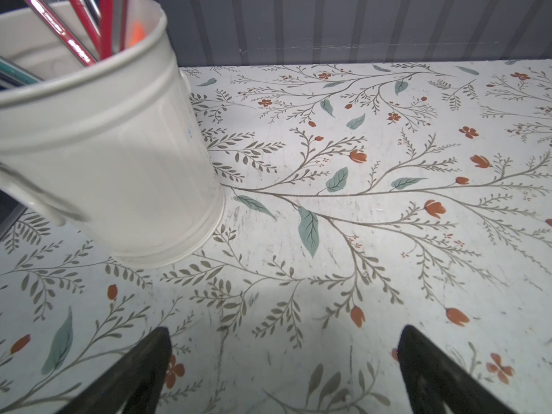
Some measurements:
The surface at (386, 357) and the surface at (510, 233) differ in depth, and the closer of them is the surface at (386, 357).
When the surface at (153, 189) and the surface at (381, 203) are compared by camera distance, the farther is the surface at (381, 203).
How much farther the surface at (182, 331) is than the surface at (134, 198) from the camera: 0.8 in.
